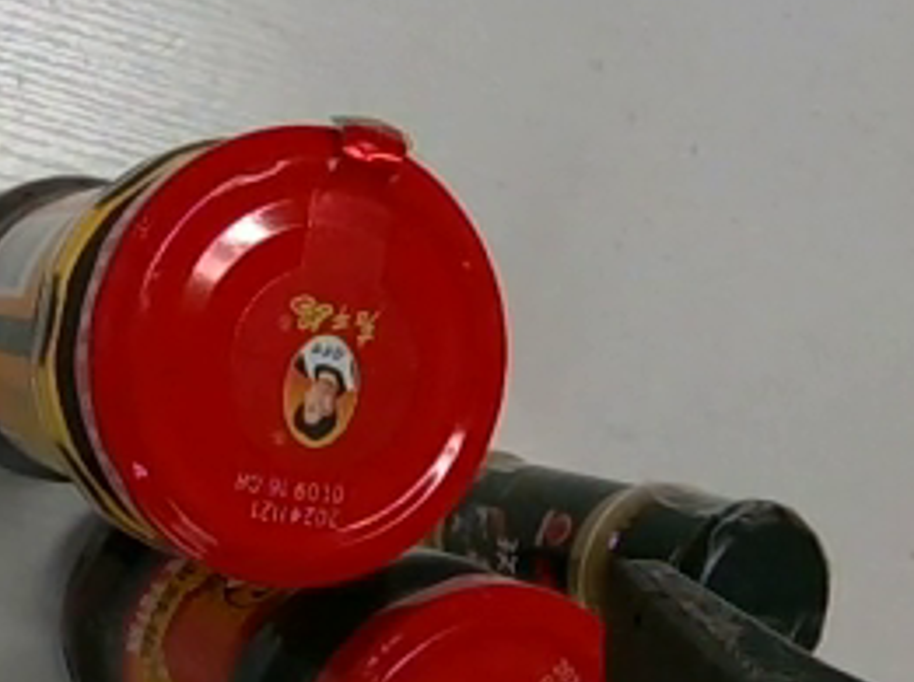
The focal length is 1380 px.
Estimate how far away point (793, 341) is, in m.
0.409
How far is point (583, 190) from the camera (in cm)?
37.2
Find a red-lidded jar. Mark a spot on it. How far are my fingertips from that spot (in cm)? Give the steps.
Where the fingertips would meet: pixel (215, 587), depth ≈ 14.9 cm
Red-lidded jar: pixel (246, 341), depth ≈ 18.8 cm
Ahead = object depth - fingertip depth = 18.8 - 14.9 = 3.9 cm
Right of the fingertips ≈ 0.3 cm
Down from the fingertips ≈ -2.9 cm
Total distance = √(ahead² + right² + down²) = √(3.9² + 0.3² + (-2.9)²) = 4.9 cm
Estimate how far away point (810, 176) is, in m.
0.405
